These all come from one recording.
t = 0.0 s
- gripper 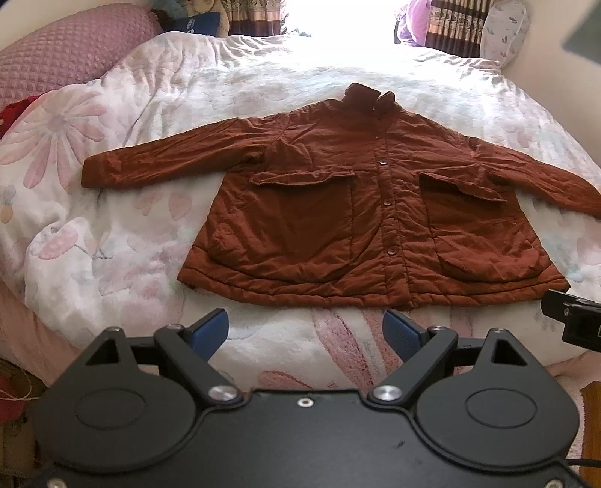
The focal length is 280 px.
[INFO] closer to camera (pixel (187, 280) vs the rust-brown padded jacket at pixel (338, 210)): pixel (187, 280)
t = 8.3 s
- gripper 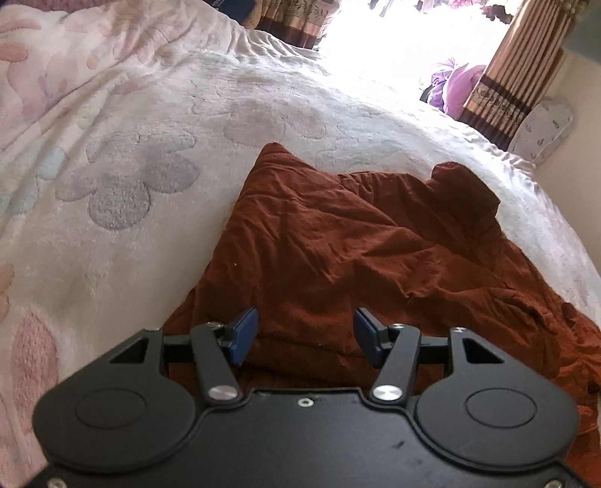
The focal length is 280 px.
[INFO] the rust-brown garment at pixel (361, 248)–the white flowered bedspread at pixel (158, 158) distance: 23.8 centimetres
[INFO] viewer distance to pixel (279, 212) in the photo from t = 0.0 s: 46.6 centimetres
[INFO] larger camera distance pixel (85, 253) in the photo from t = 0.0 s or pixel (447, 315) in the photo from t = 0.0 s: pixel (85, 253) in the photo from t = 0.0 s
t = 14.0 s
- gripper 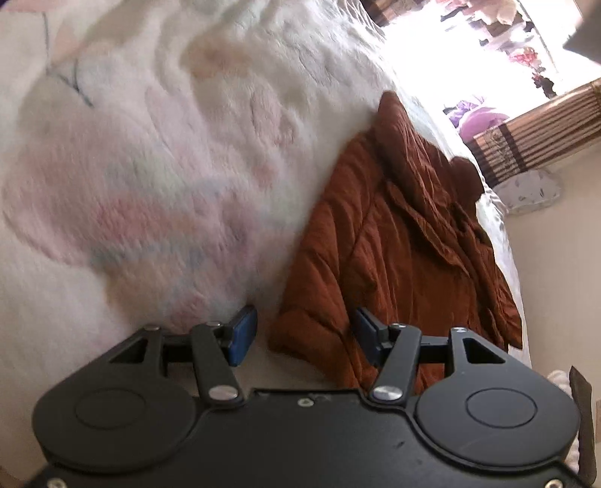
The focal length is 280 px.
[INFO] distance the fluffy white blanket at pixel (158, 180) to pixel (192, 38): 18.5 centimetres
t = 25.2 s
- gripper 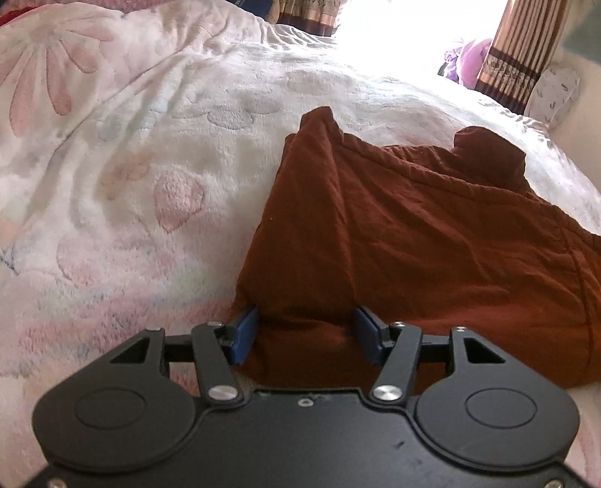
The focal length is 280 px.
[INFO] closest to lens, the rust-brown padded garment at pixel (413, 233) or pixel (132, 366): pixel (132, 366)
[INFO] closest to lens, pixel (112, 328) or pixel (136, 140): pixel (112, 328)
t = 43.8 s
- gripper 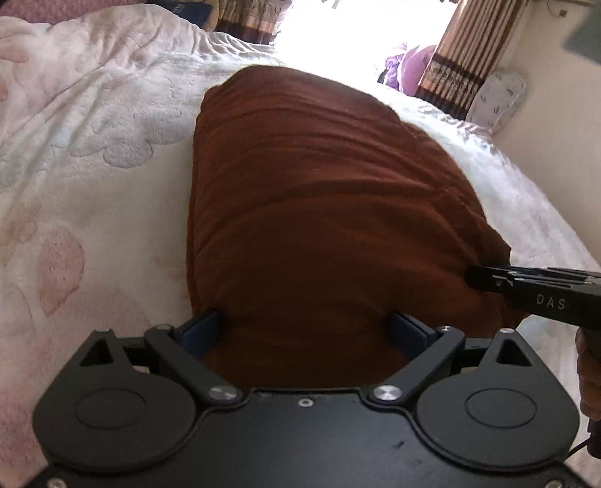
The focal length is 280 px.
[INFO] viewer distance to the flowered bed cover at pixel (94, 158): 23.6 centimetres
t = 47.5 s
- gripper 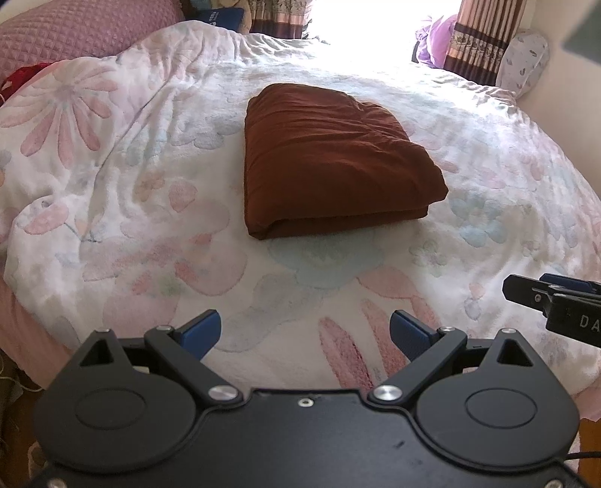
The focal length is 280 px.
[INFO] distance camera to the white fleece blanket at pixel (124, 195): 43.0 centimetres
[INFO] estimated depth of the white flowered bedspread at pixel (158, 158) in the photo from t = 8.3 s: 27.4 centimetres
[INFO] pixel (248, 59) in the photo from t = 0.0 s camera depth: 104.2 centimetres
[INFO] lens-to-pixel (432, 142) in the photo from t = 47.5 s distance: 63.5 centimetres
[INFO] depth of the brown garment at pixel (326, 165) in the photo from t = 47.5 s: 35.4 centimetres
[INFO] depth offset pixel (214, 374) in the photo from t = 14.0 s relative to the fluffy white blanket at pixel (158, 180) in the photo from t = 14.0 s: -6.5 centimetres
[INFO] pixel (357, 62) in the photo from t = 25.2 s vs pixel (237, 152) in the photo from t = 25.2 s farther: pixel (357, 62) in the photo from t = 25.2 s
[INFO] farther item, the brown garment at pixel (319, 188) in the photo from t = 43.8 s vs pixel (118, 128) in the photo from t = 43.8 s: pixel (118, 128) in the photo from t = 43.8 s
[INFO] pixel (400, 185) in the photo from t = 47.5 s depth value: 35.2 centimetres
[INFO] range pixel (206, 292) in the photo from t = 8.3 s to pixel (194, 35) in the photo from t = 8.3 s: 90.7 centimetres
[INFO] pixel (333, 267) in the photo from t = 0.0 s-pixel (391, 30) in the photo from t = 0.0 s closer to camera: pixel (333, 267) in the photo from t = 0.0 s
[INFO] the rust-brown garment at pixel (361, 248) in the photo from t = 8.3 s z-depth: 23.2 centimetres
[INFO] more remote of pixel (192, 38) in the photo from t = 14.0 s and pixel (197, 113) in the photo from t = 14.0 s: pixel (192, 38) in the photo from t = 14.0 s
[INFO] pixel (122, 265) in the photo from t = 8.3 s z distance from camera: 17.9 centimetres
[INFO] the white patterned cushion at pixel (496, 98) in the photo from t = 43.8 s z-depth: 162.6 centimetres
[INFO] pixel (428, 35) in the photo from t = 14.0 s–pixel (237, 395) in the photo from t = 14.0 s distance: 306.0 centimetres
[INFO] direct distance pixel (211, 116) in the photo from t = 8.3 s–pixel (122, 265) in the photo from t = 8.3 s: 29.0 centimetres
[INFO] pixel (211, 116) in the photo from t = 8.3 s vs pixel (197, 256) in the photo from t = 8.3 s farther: pixel (211, 116) in the photo from t = 8.3 s
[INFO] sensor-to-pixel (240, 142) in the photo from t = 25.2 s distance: 31.0 centimetres
